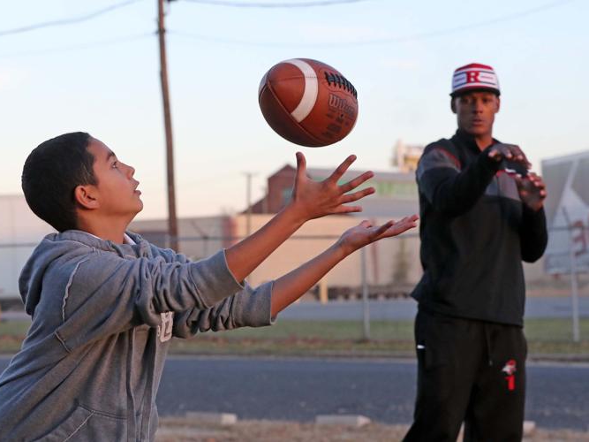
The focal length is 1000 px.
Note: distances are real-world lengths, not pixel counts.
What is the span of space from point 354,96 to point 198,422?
4.67 m

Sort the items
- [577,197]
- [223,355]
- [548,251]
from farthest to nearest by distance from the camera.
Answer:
[577,197]
[548,251]
[223,355]

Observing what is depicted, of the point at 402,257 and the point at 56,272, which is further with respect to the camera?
the point at 402,257

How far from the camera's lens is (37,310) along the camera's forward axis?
317cm

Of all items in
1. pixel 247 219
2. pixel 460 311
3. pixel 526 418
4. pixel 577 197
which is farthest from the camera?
pixel 247 219

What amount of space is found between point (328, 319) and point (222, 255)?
64.8 ft

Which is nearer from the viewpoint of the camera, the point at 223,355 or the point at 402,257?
the point at 223,355

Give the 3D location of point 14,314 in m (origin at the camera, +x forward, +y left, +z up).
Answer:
(26.49, 7.44, -2.48)

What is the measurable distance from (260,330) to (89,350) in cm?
1678

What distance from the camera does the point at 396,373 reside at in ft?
38.6

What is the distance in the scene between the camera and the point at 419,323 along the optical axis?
5111 millimetres

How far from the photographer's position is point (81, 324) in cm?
307

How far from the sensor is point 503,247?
501 centimetres

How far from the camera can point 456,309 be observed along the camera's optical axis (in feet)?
16.2

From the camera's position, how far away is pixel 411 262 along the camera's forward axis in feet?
91.7

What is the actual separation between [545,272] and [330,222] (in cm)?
966

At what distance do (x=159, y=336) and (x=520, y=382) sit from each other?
2.32 meters

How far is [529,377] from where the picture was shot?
11047 mm

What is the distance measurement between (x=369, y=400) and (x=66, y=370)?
22.0 feet

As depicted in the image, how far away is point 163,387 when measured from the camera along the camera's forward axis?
10964 mm

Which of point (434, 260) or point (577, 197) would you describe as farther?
point (577, 197)

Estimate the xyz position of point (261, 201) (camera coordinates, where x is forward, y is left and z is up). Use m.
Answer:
(62.96, 2.06, 1.25)

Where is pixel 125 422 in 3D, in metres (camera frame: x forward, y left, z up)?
(3.17, 0.54, -0.64)
